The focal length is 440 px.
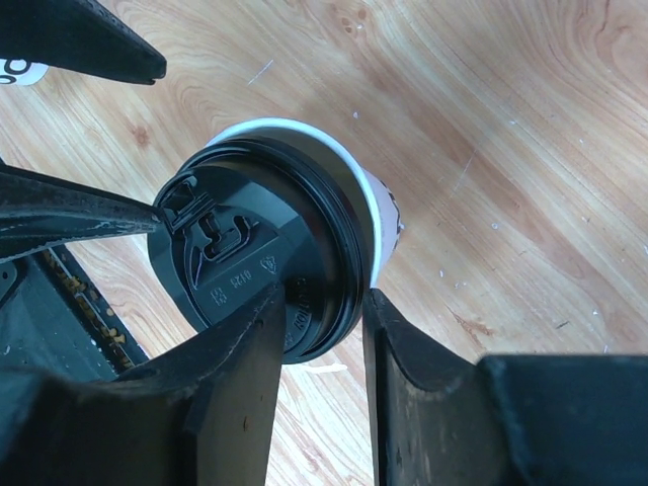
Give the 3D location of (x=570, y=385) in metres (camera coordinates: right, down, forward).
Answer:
(0.019, 0.011, 0.033)

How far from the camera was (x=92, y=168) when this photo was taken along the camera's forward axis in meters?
0.34

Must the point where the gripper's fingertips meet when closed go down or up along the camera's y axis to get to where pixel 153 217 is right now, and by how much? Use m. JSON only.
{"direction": "up", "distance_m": 0.025}

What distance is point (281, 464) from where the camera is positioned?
11.90 inches

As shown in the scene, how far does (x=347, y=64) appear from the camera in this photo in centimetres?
26.0

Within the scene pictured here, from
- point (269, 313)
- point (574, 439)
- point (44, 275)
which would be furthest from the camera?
point (44, 275)

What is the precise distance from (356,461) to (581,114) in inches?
9.66

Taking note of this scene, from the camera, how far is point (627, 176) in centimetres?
21.4

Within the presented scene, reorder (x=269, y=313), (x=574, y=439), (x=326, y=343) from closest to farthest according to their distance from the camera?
(x=574, y=439) < (x=269, y=313) < (x=326, y=343)

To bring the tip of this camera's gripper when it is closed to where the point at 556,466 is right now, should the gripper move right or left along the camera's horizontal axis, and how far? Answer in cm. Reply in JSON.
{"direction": "right", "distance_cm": 1.6}

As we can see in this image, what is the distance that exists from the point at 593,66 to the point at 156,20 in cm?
27.9

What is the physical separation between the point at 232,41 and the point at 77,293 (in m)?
0.24

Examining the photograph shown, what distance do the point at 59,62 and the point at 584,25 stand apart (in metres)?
0.24

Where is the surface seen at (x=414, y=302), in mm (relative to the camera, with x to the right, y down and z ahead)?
(55, 35, 259)

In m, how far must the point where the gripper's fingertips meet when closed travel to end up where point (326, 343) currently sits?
0.02

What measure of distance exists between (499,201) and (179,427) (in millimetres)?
219

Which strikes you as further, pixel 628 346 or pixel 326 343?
pixel 628 346

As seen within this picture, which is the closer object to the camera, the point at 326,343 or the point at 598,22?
the point at 326,343

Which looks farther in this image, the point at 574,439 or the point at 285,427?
the point at 285,427

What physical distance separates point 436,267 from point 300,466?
0.17 m

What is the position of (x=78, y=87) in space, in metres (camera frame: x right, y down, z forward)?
(-0.187, -0.119, 0.336)

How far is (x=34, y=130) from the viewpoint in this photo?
356mm

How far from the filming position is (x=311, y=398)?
290mm

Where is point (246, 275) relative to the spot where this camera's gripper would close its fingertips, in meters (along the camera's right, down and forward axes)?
(-0.027, -0.005, 0.007)

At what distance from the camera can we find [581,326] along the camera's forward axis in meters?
0.23

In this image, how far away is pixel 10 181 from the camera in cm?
10.1

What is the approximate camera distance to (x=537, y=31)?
0.22 meters
